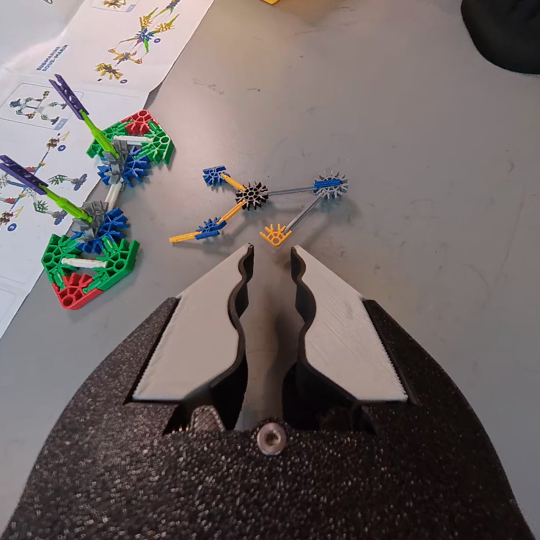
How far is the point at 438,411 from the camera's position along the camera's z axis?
59 mm

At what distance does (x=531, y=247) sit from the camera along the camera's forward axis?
153 mm

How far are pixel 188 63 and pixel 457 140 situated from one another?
243 millimetres

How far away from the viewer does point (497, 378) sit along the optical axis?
0.131 meters

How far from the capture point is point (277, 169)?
194mm

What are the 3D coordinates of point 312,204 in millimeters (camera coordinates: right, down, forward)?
(29, -43, 172)

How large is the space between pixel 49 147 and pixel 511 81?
0.381 meters

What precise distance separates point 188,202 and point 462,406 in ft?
0.621

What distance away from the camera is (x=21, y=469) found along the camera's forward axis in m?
0.140

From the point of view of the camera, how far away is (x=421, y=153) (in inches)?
7.29

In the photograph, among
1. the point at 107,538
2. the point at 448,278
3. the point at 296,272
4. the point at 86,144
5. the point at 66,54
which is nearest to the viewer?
the point at 107,538

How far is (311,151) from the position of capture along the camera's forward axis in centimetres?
19.7

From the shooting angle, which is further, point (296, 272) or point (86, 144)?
point (86, 144)

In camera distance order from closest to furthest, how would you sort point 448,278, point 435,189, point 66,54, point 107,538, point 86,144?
point 107,538, point 448,278, point 435,189, point 86,144, point 66,54

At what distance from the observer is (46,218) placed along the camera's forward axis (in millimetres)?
200

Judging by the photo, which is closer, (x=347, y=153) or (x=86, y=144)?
(x=347, y=153)

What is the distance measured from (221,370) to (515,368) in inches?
6.24

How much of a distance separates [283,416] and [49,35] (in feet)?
1.393

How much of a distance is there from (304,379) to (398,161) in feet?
0.582

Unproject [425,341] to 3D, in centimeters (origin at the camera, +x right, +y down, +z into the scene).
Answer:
(8.8, 4.0, 14.1)

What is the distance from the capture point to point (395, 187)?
0.584ft

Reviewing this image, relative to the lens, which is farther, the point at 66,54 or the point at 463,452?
the point at 66,54

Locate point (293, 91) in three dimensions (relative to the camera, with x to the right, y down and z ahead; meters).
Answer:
(0.020, -0.152, 0.221)
